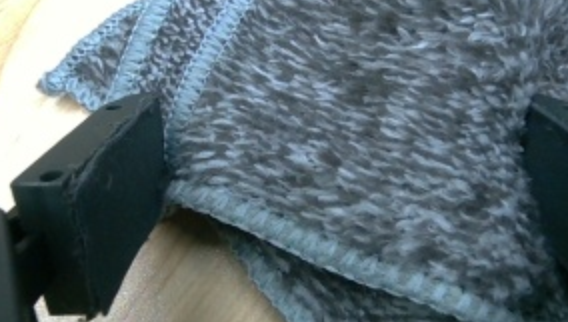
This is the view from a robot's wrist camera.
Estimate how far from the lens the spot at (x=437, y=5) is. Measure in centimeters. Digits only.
10.4
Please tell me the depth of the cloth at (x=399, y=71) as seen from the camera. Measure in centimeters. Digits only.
10.1
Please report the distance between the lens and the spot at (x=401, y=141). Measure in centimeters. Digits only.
9.6
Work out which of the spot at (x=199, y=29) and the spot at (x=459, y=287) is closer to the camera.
spot at (x=459, y=287)
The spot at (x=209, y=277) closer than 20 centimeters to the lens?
Yes.
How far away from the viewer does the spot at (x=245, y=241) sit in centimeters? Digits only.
9.3
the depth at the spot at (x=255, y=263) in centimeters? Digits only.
9.0
